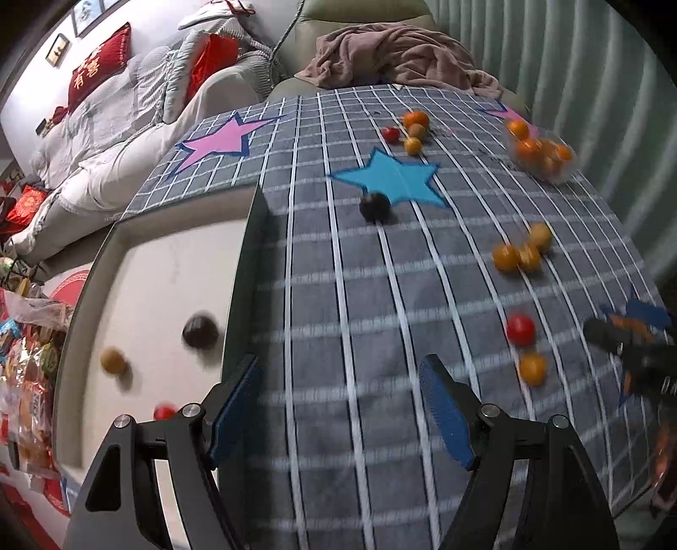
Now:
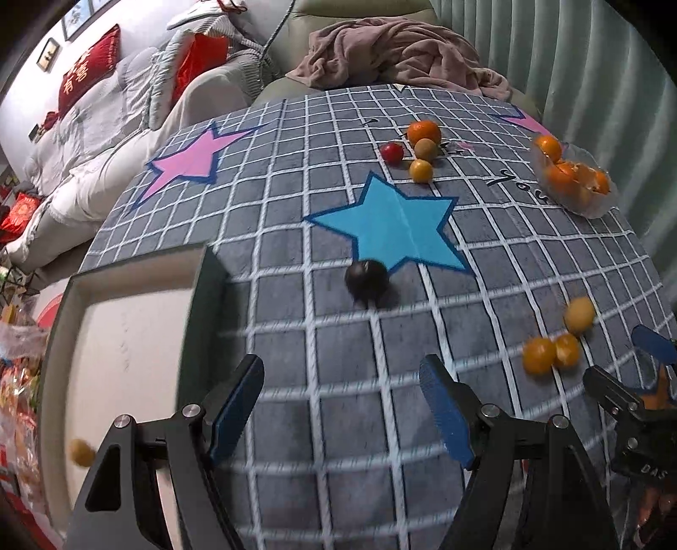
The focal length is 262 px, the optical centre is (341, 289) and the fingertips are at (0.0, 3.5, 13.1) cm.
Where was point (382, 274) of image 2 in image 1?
[386, 202]
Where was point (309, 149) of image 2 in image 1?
[325, 132]
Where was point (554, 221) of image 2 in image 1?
[522, 183]
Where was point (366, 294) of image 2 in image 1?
[374, 217]
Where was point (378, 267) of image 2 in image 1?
[383, 197]
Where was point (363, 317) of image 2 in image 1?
[373, 229]
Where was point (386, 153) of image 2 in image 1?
[386, 135]
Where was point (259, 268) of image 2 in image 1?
[294, 204]
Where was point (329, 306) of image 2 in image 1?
[348, 224]
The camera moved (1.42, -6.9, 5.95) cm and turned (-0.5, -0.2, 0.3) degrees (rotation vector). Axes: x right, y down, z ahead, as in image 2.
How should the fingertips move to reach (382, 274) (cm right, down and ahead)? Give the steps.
Match in image 1: (386, 202)
Lens distortion: too large to triangulate
Depth by eye ≈ 15.4 cm
Right of the camera = (x − centre x) × depth / focal length = (382 − 341) × 15.4 / 262 = 2.4 cm
Down from the camera = (y − centre y) × depth / focal length = (274 − 289) × 15.4 / 262 = -0.9 cm
From the fingertips = (right, down, depth) − fingertips = (2.4, -0.9, 15.4) − (0.0, 3.5, 13.1) = (2.4, -4.4, 2.3) cm
Would the fingertips close on that exact spot? no
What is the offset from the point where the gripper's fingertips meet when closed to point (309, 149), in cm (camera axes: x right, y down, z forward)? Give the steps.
Match in image 1: (325, 132)
Lens distortion: too large to triangulate
Depth by eye ≈ 27.2 cm
Right of the camera ≈ -3.8 cm
Down from the camera ≈ -16.4 cm
From the fingertips = (right, down, depth) − fingertips = (-3.8, -16.4, 27.2) − (0.0, 3.5, 13.1) = (-3.8, -19.9, 14.1) cm
Would the fingertips close on that exact spot? no
